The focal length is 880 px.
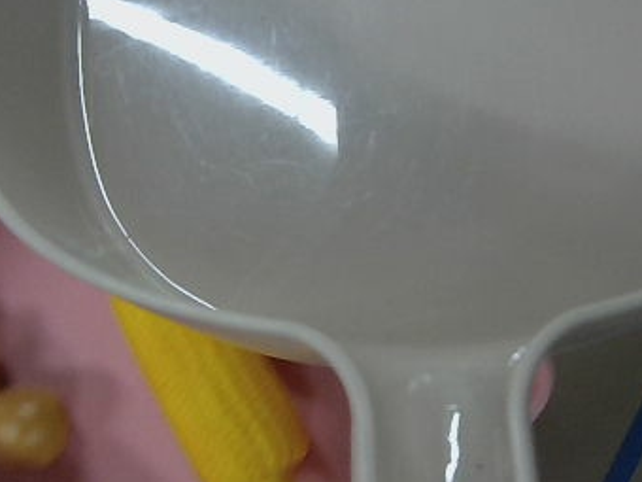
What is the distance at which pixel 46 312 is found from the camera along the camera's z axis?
472mm

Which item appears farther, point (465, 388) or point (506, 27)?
point (506, 27)

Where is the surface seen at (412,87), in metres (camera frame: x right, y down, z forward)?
(0.026, -0.043, 0.244)

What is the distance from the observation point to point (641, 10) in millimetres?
241

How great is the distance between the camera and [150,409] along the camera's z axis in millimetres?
448

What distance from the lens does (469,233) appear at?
0.756 ft

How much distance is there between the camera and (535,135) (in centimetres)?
23.6

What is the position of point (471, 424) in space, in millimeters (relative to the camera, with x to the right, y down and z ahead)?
(26, 31, 149)

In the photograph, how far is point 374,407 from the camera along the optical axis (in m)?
0.151

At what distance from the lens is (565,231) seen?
0.745ft

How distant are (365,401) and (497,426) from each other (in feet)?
0.075

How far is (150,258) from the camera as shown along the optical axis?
23.1 centimetres

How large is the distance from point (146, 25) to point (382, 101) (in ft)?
0.238

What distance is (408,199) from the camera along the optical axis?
23.6 cm

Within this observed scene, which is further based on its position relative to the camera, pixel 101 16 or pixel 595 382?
pixel 595 382

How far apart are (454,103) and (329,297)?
6.5 centimetres

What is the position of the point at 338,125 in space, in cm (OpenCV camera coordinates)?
(0.5, -3.2, 24.3)

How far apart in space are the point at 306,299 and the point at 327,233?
20 millimetres

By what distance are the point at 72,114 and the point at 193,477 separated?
242 millimetres

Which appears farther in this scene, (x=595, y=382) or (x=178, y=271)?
(x=595, y=382)

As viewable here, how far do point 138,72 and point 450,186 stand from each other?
9.4 cm

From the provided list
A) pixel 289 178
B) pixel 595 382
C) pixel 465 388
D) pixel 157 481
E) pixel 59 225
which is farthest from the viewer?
pixel 157 481

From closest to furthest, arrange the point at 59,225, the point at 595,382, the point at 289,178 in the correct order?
the point at 59,225
the point at 289,178
the point at 595,382
